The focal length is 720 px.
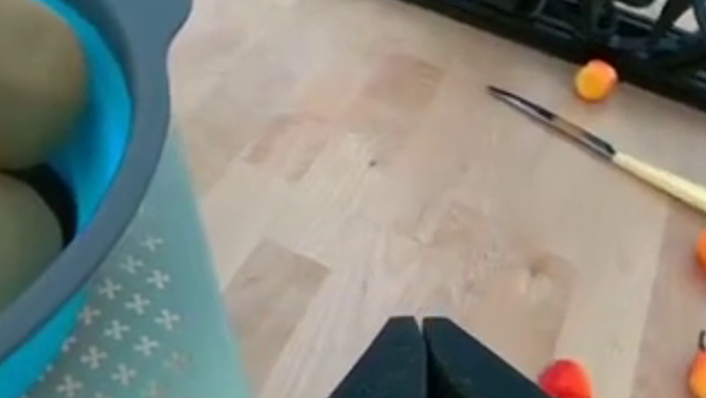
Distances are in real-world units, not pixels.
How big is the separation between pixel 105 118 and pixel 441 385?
0.529 ft

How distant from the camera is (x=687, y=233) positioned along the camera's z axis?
0.502m

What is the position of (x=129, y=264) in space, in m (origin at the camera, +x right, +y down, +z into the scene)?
(-0.079, 0.023, 0.251)

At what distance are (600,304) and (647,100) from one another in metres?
0.221

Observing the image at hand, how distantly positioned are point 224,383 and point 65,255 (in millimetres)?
88

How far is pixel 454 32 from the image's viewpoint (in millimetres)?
623

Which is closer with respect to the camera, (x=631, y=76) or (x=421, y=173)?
(x=421, y=173)

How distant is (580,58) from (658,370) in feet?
0.941

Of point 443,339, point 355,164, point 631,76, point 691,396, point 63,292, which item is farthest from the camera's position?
point 631,76

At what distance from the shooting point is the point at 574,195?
511 mm

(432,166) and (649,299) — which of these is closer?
(649,299)

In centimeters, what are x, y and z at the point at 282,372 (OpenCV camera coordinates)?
(-4.0, 9.7, 39.6)

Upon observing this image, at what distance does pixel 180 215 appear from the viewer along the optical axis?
26.9 cm

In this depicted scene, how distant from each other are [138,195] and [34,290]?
32 millimetres

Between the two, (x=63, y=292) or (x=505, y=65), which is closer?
(x=63, y=292)

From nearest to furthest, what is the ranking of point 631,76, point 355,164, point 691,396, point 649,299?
1. point 691,396
2. point 649,299
3. point 355,164
4. point 631,76

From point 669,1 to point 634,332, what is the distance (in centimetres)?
20.8

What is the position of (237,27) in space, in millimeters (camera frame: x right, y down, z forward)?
(-95, -141, 593)

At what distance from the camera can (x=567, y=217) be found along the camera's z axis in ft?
1.633

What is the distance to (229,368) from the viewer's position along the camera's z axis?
226 mm

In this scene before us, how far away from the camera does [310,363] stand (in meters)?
0.402

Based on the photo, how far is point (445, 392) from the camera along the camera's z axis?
8.4cm

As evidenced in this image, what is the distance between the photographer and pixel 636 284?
46.7cm
